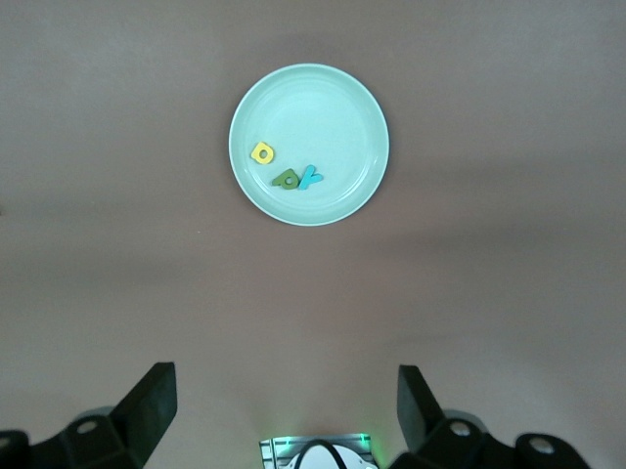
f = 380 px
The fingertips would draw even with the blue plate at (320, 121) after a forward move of 33.2 centimeters.
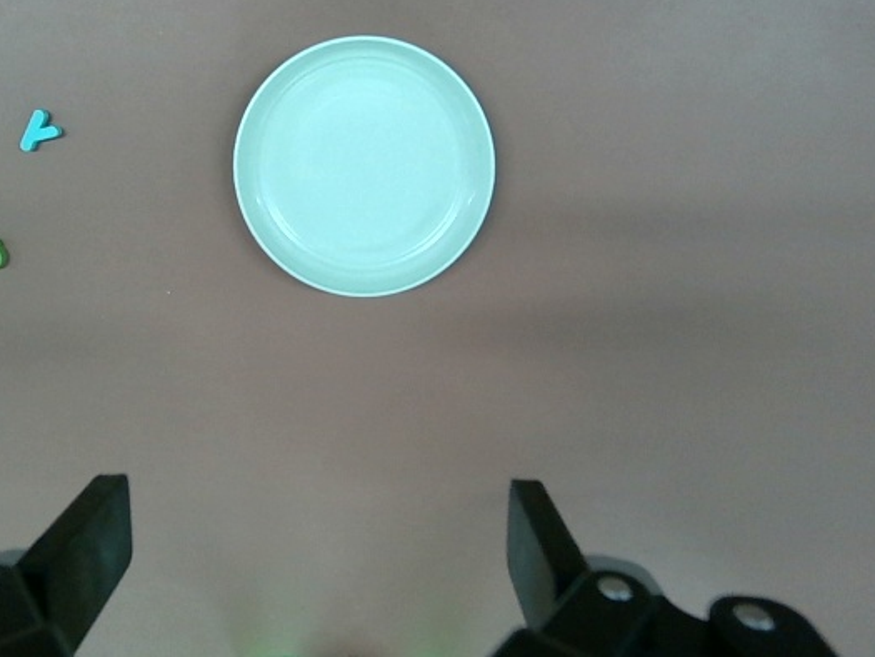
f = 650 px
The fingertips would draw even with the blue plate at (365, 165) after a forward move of 35.6 centimeters.
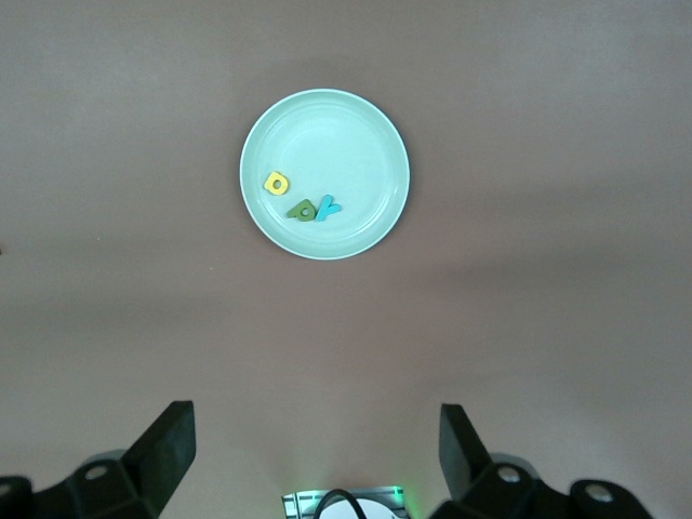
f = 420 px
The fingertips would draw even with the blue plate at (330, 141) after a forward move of 35.1 centimeters.
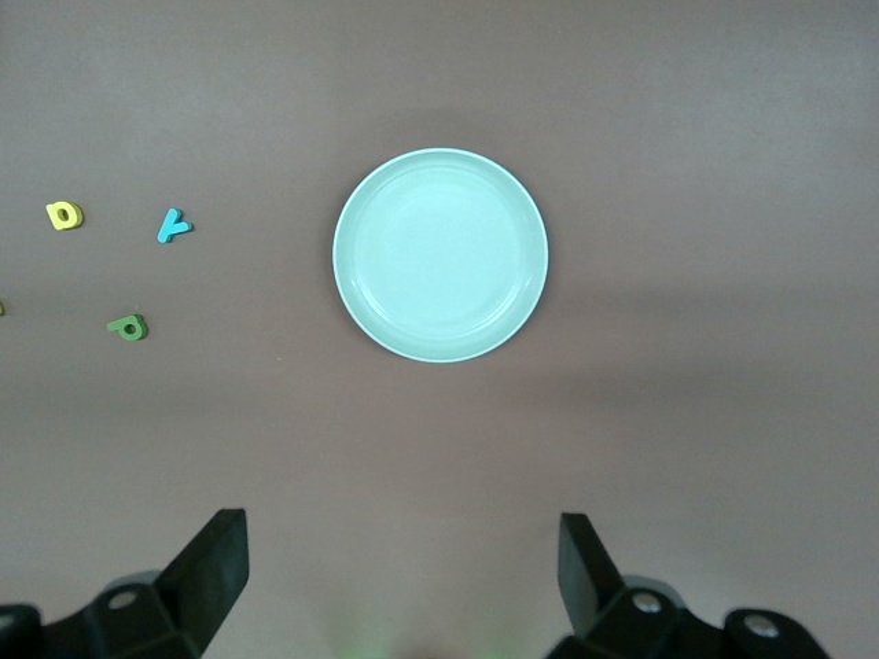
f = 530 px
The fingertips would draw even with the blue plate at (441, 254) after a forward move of 35.6 centimeters.
